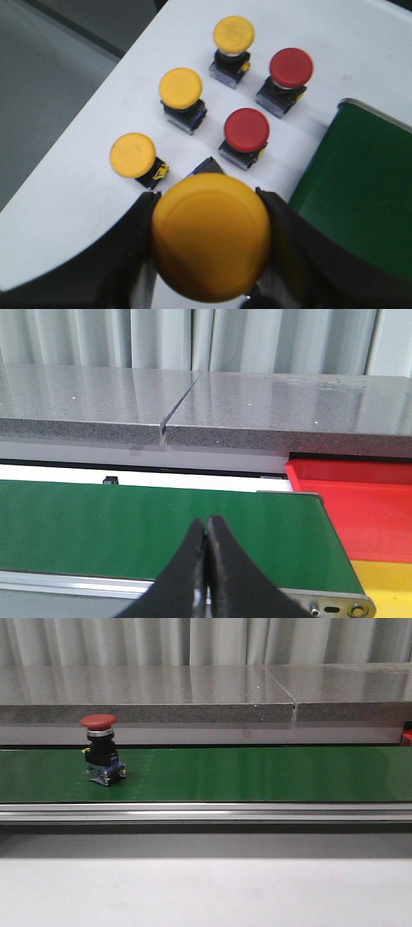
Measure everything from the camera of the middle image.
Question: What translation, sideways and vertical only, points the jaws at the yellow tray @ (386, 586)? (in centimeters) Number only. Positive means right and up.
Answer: 18.8, -17.5

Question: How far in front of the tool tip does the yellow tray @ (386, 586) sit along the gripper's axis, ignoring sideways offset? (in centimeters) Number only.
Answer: 17.0

